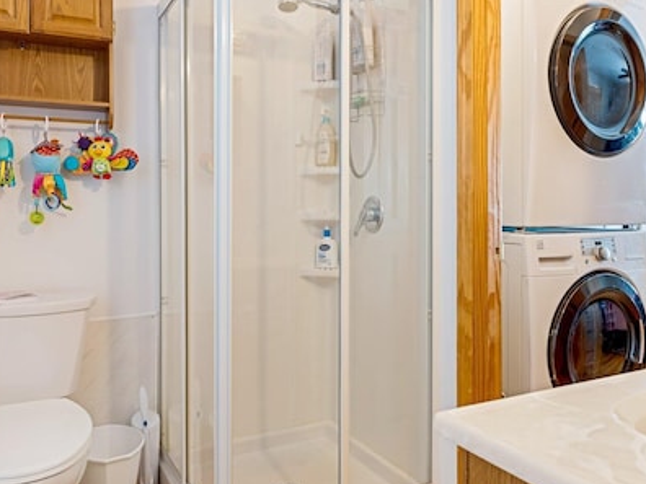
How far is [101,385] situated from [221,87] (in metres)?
1.41

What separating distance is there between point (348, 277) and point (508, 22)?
119 centimetres

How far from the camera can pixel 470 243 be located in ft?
6.33

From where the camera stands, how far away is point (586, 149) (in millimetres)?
2224

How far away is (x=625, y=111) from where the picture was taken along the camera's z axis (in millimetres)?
2350

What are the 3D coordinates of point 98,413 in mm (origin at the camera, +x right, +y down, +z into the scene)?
(-935, 711, 2387)

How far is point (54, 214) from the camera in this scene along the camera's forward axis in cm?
227

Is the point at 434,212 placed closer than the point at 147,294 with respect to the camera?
Yes

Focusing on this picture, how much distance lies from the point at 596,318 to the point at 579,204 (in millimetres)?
477

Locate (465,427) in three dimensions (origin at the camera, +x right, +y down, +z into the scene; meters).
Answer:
(0.19, 0.25, 0.78)

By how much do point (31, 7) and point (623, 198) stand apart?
244 centimetres

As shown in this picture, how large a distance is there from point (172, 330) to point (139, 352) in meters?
0.26

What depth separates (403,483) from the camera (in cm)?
211

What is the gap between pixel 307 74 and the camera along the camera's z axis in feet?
6.61

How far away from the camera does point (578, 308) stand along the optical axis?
2.23 m

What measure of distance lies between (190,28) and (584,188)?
1.64 m

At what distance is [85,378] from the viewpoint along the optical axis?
235 centimetres

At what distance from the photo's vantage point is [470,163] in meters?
1.92

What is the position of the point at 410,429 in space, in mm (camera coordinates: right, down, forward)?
(328, 703, 2160)
